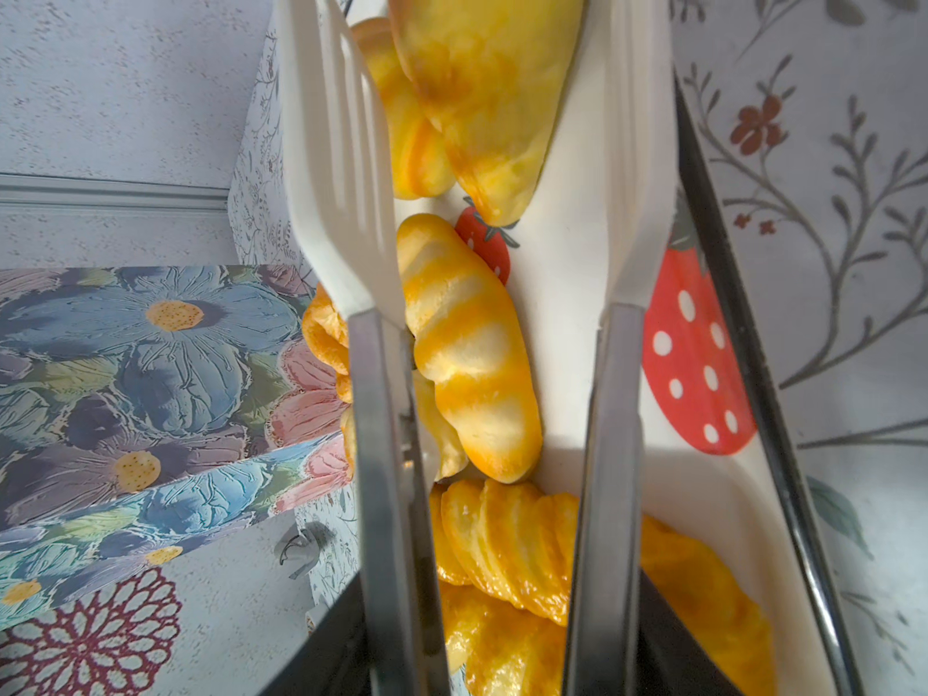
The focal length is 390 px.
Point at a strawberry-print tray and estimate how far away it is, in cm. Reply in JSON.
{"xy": [709, 479], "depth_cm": 12.8}
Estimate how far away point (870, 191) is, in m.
0.09
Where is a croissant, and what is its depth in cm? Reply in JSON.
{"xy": [461, 315], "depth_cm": 16.4}
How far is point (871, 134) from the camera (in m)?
0.09
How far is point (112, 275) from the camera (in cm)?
33.1
